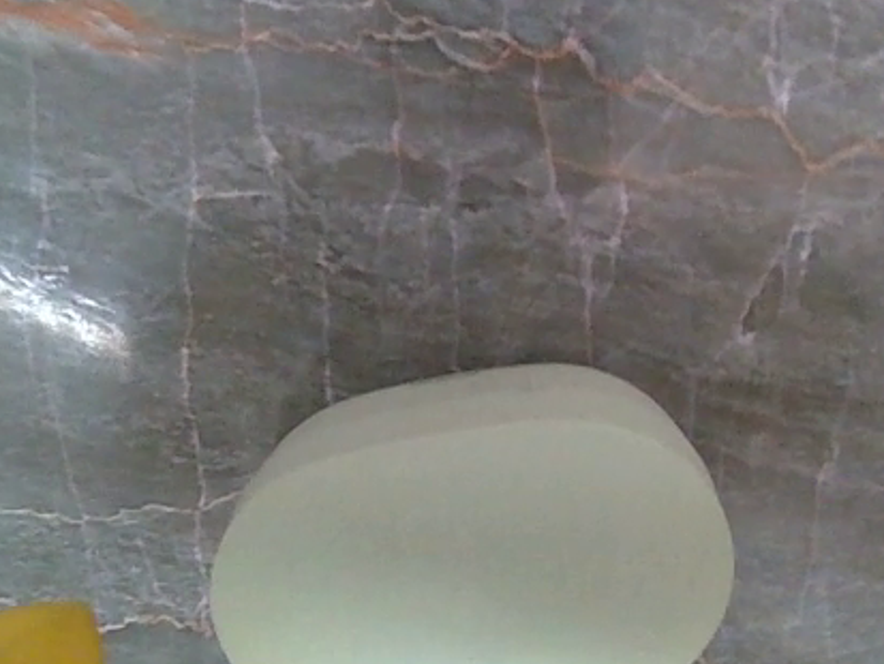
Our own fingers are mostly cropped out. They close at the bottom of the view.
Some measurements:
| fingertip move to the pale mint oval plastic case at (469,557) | Left by 0.6 cm, up by 1.0 cm, forward by 0.2 cm |
